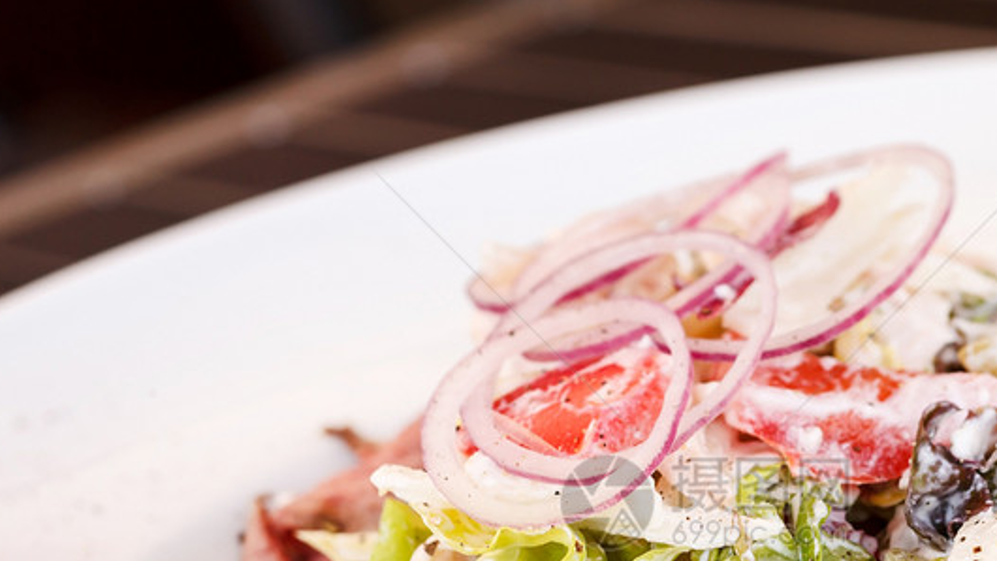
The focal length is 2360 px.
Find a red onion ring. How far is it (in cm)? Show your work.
Pixel: (606, 336)
Opposite edges: (441, 490), (760, 253)
Size in the image = sqrt((760 - 441)**2 + (490 - 253)**2) = 397 px
Real size ~ 6.4 cm
Distance = focal length * real size / size in the image = 2360 * 6.4 / 397 = 38.0 cm
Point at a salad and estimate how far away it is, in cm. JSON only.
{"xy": [760, 541], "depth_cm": 36.3}
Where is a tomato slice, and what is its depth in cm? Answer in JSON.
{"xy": [851, 413], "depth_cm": 38.0}
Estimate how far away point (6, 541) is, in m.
0.42
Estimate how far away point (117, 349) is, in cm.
48.3
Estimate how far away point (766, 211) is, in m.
0.41
